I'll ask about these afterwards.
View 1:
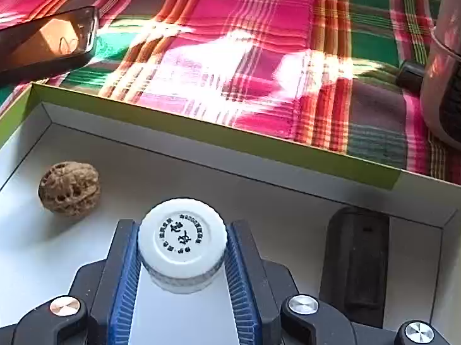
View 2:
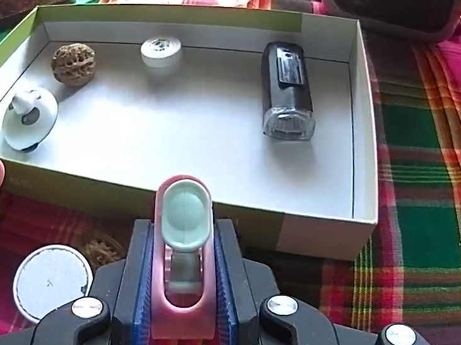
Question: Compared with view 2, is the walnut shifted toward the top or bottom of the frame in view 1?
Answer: bottom

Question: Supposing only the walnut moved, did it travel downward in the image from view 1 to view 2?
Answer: no

